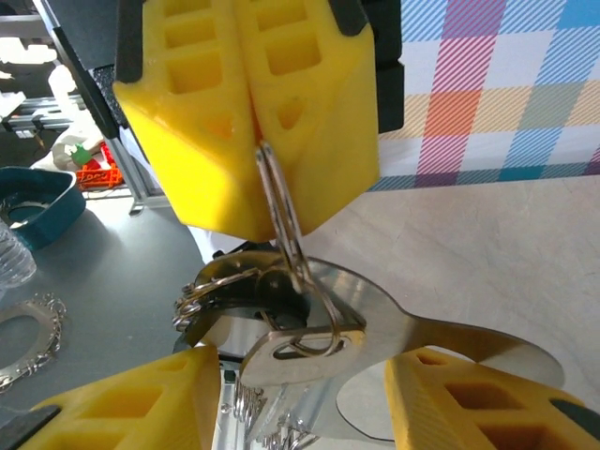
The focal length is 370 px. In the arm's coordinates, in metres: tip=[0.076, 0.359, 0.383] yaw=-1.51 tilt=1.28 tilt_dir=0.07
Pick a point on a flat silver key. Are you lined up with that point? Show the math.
Flat silver key: at (309, 342)
Where the gripper would land if lowered straight down: (301, 365)
Gap right in the image ≈ 0.003 m
Gap up in the image ≈ -0.002 m
Image right, in the arm's axes = (cos(yaw), sin(yaw)) = (cos(-1.51), sin(-1.51)) = (0.061, -0.998)
Image up, in the arm's axes = (-sin(yaw), cos(yaw)) = (0.998, 0.061)
Move = gap right × image right + gap up × image up = 0.003 × (0.061, -0.998) + (-0.002) × (0.998, 0.061) = (-0.002, -0.003) m
Target = tip + move = (0.076, 0.359) + (-0.002, -0.003) = (0.074, 0.356) m
Distance to move = √((-0.002)² + (-0.003)²) = 0.004 m
Lined up (within 0.02 m)? 0.004 < 0.02, so yes
